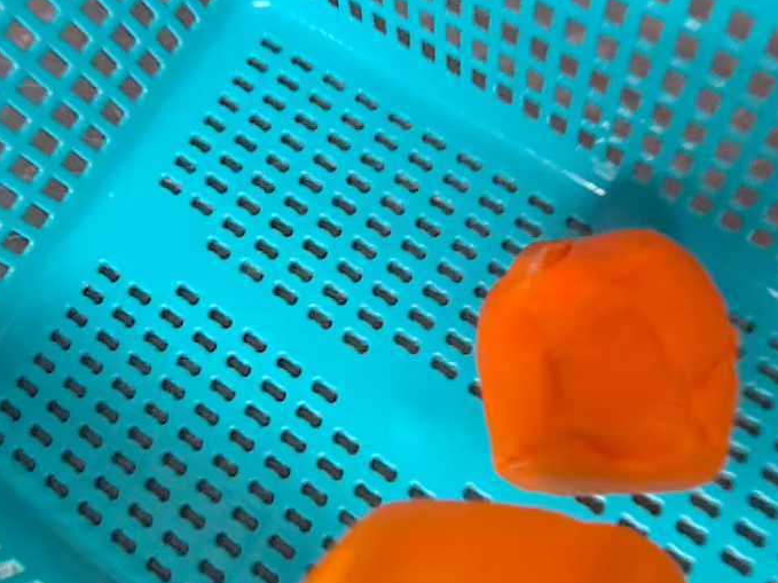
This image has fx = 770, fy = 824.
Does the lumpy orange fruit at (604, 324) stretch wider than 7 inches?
No
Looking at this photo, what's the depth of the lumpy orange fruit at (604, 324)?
The depth is 7.6 inches.
